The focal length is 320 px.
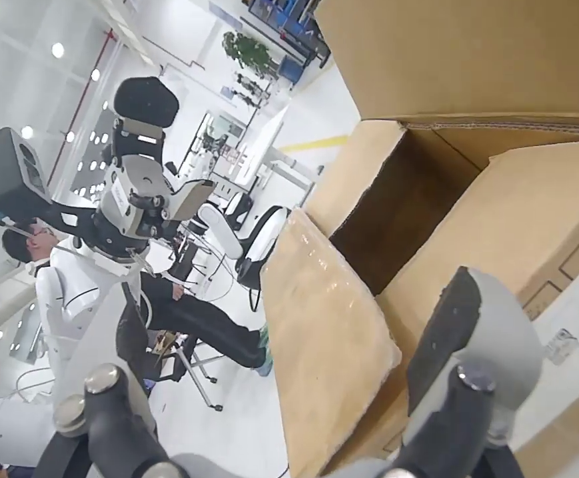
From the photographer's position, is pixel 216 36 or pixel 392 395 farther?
pixel 216 36

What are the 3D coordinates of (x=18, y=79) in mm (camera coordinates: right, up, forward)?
(-3502, 2072, 4094)

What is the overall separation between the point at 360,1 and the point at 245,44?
255.34 inches

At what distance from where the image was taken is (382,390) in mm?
163

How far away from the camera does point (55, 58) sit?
15.214 feet

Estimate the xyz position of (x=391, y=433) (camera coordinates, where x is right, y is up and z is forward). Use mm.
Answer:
(49, -96, 147)

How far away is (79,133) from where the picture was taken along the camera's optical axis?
5500 millimetres

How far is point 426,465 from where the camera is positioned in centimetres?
5.8

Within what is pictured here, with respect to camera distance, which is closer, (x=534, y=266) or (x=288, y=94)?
(x=534, y=266)

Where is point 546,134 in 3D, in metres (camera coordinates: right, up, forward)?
(0.124, 0.051, 0.155)

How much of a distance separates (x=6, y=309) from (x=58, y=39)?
158.87 inches

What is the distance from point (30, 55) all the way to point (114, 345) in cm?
579.8

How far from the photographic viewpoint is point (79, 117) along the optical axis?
550.8 cm

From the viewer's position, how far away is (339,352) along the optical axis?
199 millimetres

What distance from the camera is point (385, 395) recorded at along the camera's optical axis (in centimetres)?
16.0

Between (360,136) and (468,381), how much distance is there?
12.61 inches

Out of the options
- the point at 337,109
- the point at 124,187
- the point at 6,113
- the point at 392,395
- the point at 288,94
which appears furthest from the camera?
the point at 288,94

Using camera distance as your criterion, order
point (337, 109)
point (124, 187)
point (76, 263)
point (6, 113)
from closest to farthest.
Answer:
1. point (124, 187)
2. point (76, 263)
3. point (337, 109)
4. point (6, 113)

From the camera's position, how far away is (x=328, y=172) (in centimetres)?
39.8

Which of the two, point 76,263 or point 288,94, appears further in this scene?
point 288,94

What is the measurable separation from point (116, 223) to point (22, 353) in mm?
6263

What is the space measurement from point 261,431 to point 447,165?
1922 millimetres

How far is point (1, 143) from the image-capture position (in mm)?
232
